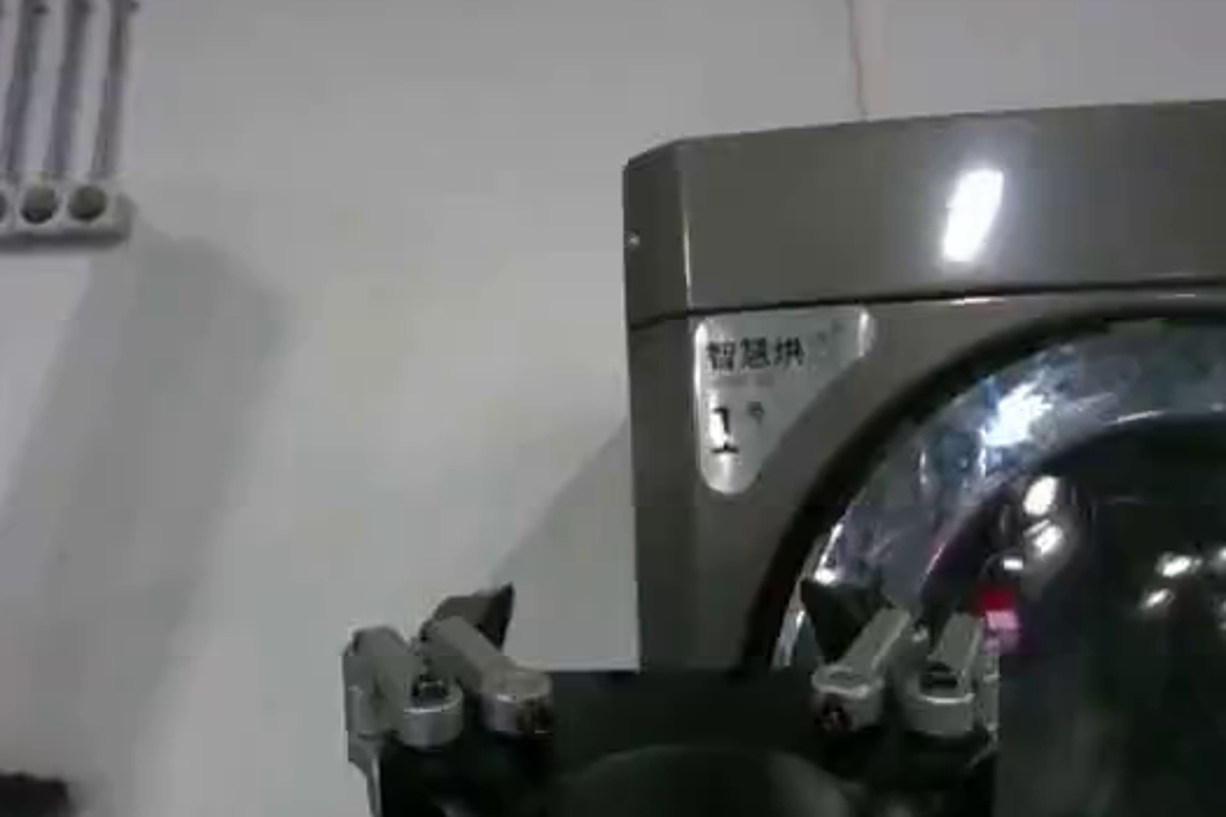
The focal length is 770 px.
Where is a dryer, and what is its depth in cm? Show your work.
Pixel: (1005, 348)
Opposite edges: (994, 115), (1020, 618)
Size in pixels = √((1020 - 994)² + (618 - 115)²) = 504 px
Physical size ≈ 34.3 cm
Depth = focal length · physical size / size in pixels = 770 · 34.3 / 504 = 52.4 cm
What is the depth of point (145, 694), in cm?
99.4
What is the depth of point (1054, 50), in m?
1.170
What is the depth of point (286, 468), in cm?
105.8
